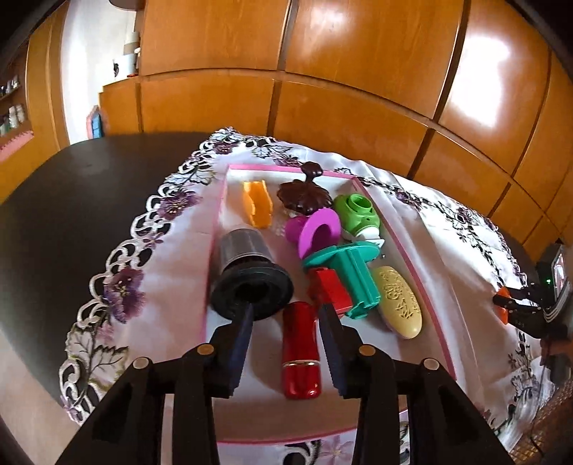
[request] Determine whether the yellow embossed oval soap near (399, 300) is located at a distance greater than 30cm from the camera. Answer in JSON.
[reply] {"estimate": false}
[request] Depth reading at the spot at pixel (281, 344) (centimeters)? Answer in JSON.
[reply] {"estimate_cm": 15.7}
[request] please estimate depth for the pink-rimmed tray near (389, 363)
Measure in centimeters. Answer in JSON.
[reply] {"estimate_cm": 6.7}
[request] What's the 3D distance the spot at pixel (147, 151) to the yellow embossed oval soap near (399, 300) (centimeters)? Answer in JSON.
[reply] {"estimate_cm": 50.1}
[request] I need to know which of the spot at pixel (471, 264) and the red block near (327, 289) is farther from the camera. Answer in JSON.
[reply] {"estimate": "spot at pixel (471, 264)"}
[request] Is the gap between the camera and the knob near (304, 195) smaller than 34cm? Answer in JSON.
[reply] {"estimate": true}
